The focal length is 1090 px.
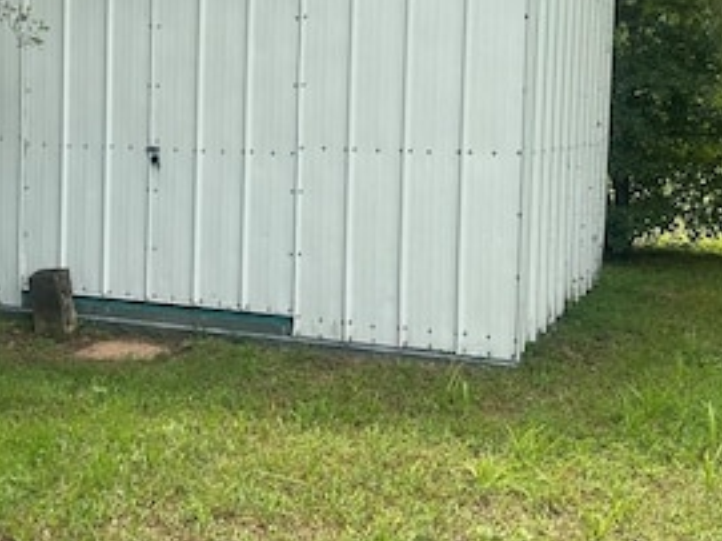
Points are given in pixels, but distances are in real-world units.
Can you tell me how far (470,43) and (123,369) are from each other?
2338 mm

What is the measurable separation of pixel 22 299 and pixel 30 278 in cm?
24

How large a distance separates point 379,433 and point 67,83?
9.75ft

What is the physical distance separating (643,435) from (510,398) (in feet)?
2.16

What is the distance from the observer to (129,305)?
622 cm

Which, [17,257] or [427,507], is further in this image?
[17,257]

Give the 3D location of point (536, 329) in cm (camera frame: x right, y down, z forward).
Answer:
(94, 31, 629)

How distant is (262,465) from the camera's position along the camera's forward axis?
13.3 feet

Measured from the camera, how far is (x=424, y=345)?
5.74 metres

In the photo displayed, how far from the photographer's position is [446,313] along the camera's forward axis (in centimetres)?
569

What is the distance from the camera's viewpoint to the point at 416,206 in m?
5.66

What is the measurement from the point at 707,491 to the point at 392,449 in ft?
3.57

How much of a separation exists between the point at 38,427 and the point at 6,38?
2.97 meters

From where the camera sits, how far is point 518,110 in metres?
5.42

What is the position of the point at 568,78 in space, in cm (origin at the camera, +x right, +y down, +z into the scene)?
(125, -119, 690)

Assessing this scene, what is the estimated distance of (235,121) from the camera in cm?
590

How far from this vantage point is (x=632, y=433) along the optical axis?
4.72 metres

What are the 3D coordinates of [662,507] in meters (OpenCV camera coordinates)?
(0.97, 0.77, 3.92)

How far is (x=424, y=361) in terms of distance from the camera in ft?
18.6
